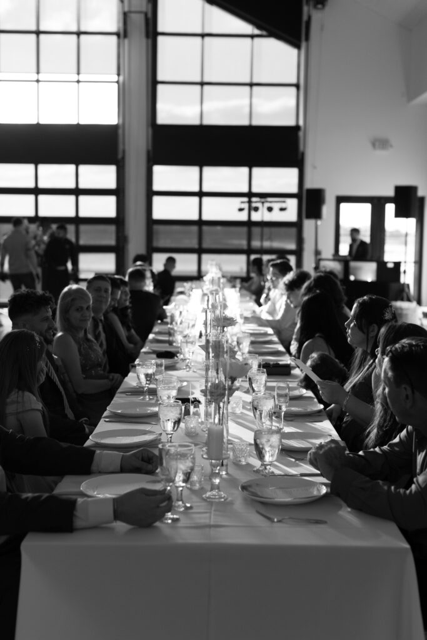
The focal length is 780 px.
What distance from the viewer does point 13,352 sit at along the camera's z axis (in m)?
2.60

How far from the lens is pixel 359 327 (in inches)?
135

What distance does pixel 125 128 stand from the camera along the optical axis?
47.4 ft

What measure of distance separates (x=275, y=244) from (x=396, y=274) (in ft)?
10.8

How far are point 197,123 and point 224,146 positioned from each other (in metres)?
0.66

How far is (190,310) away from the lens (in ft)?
21.9

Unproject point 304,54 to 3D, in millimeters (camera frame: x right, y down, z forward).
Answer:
(1644, -4792, 14078)

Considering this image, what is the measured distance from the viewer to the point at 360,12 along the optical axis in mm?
13945

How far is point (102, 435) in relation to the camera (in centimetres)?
259

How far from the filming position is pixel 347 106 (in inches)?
556

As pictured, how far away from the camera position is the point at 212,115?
14.5 metres

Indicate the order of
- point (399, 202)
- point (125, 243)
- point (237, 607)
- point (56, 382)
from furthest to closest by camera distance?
point (125, 243) → point (399, 202) → point (56, 382) → point (237, 607)

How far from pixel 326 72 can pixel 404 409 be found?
12972 mm

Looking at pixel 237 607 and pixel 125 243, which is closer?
pixel 237 607

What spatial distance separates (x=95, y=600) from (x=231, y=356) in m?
1.64

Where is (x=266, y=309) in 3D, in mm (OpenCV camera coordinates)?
(540, -112, 8031)

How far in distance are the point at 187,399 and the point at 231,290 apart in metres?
6.23

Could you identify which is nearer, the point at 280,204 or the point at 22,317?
the point at 22,317

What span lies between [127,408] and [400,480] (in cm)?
120

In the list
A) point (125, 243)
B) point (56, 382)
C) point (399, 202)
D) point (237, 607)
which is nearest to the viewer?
point (237, 607)

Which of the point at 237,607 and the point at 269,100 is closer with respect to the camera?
the point at 237,607

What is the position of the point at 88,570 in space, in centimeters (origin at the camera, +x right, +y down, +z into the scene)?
(-27, 54, 168)

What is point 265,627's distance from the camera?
1685mm
